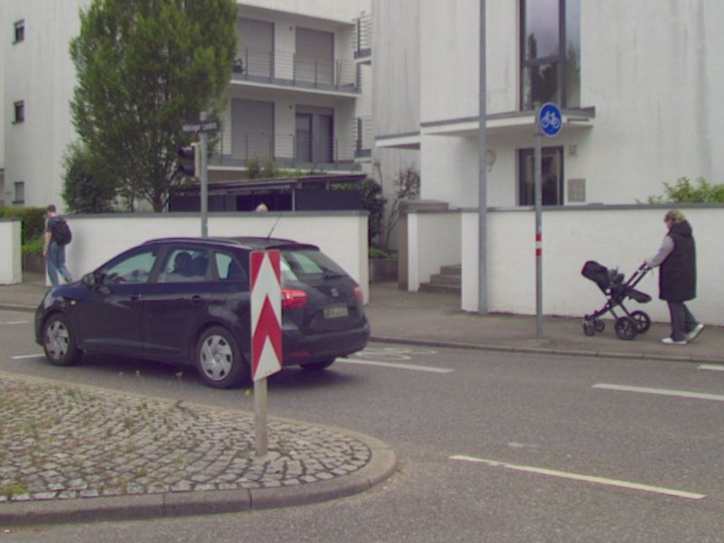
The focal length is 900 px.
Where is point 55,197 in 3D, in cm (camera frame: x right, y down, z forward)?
(-1020, -240, 2915)

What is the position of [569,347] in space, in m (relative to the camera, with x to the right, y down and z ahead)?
(2.48, 0.88, 11.15)

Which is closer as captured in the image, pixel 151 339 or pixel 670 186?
pixel 151 339

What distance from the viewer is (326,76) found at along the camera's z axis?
1343 inches

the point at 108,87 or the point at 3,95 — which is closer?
the point at 108,87

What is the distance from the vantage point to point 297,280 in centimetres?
939

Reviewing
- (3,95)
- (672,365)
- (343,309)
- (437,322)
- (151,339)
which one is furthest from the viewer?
(3,95)

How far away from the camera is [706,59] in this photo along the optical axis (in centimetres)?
1443

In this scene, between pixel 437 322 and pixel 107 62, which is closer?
pixel 437 322

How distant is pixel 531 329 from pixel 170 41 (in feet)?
39.0

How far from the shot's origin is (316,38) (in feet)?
111

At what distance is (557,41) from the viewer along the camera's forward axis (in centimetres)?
1857

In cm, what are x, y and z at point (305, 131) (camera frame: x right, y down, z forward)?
(-217, -517, 3379)

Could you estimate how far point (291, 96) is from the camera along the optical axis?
31933 millimetres

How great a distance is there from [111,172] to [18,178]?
10587 millimetres

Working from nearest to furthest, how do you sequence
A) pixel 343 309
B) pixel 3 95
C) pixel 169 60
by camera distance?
1. pixel 343 309
2. pixel 169 60
3. pixel 3 95

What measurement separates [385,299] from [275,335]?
3.49 ft

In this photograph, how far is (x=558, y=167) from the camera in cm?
1870

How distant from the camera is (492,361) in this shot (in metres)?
10.6

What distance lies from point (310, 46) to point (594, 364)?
2543 centimetres

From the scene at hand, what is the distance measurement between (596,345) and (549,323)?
1990 mm

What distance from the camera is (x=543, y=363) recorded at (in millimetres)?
10428

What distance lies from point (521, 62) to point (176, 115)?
8115 mm
